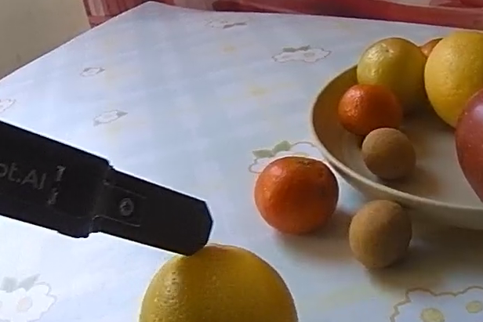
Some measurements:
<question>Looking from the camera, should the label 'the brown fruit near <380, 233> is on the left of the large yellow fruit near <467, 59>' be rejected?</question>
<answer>no</answer>
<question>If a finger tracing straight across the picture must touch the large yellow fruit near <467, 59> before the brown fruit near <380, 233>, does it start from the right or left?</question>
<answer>right</answer>
